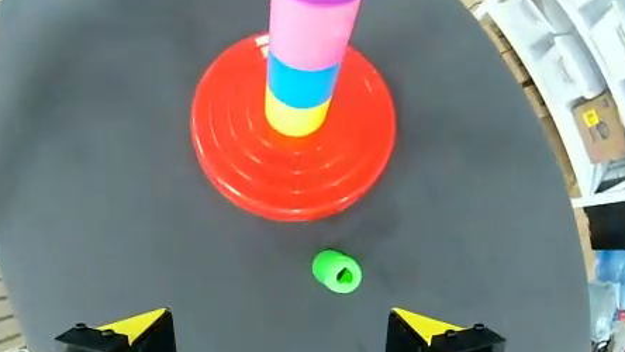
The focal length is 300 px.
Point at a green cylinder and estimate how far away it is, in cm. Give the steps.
Location: (338, 269)
Opposite edges: (325, 286), (348, 256)
Apparent size = √((348 - 325)² + (286 - 256)²) = 38 px
Actual size ≈ 2.4 cm
Distance = focal length × actual size / apparent size = 300 × 2.4 / 38 = 18.9 cm
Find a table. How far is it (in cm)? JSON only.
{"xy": [83, 164], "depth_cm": 23.4}
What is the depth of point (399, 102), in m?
0.250
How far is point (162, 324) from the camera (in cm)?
9.2
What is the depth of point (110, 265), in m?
0.227
